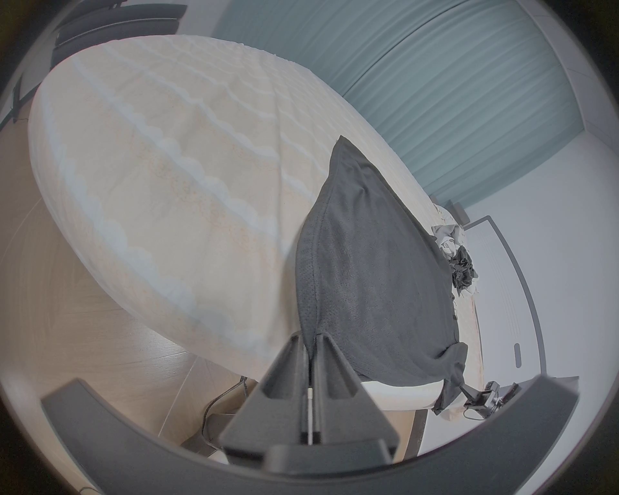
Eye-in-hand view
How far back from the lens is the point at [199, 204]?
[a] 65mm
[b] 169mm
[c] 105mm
c
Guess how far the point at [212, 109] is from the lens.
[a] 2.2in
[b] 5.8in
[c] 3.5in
b
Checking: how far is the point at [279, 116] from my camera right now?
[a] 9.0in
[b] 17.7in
a
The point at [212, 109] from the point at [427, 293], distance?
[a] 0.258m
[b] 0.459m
b
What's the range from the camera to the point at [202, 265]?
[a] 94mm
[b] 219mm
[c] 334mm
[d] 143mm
a
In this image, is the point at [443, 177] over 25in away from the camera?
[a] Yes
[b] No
a
